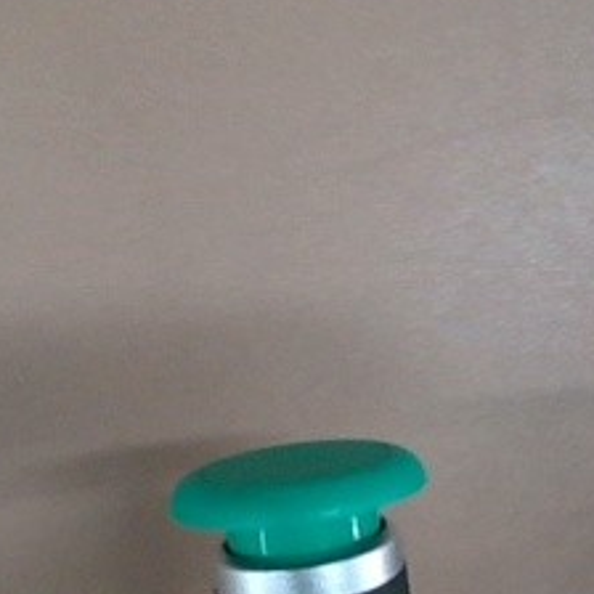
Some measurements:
Q1. Please tell me how long the green button located at (293, 505) is. Roughly is fine. Reply in plain English.
A1. In the real world, the longest dimension of the green button located at (293, 505) is about 4cm.

